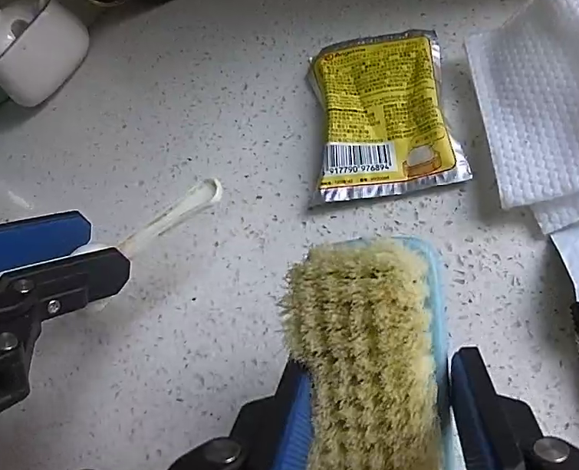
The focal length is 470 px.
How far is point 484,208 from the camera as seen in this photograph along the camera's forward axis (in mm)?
172

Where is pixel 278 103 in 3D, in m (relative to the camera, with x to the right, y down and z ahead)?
(-0.007, -0.068, 0.239)

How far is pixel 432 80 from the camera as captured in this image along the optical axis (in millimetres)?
206

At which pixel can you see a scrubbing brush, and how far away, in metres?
(373, 377), 0.099 metres

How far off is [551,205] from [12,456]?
12.38 inches

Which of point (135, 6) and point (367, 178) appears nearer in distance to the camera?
point (367, 178)

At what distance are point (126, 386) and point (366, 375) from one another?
0.492 ft

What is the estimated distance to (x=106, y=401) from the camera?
0.208m

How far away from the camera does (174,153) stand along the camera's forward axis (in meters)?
0.256

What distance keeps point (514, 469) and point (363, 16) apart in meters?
0.245

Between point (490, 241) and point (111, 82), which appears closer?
point (490, 241)

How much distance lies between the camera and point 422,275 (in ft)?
0.335

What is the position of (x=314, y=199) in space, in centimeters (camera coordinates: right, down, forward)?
(1.1, -1.5, 20.4)

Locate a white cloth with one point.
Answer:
(566, 110)

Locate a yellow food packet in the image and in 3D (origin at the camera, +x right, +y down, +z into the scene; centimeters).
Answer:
(382, 118), at (4.2, -5.5, 21.0)

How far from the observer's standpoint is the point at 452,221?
0.175 m

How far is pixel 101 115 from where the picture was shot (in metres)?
0.307

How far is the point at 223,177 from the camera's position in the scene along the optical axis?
23.2 cm

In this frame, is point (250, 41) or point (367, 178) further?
point (250, 41)

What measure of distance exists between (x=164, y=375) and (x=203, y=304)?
3.7 centimetres
